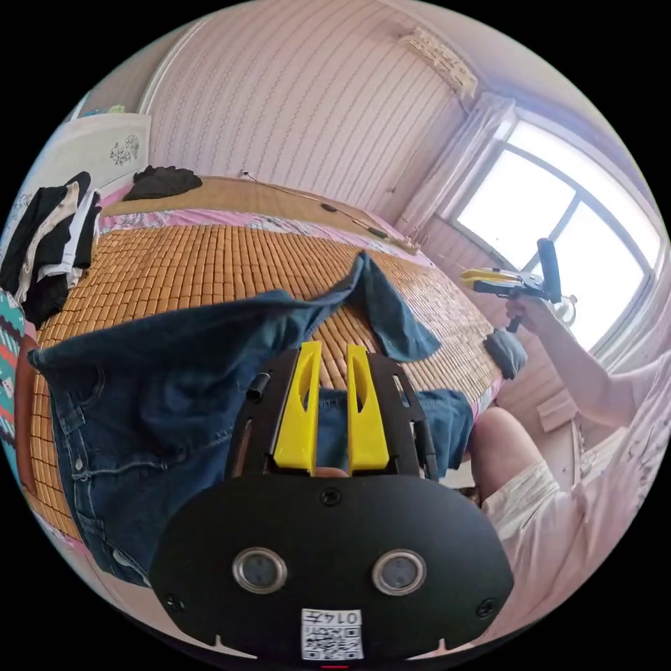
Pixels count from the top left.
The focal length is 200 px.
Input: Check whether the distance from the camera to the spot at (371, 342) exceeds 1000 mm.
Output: No
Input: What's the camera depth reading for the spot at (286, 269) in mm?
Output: 570 mm
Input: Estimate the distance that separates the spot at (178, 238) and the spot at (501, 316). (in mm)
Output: 2394 mm
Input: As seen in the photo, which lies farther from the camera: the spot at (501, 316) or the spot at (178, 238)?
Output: The spot at (501, 316)
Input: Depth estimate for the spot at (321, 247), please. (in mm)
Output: 776 mm
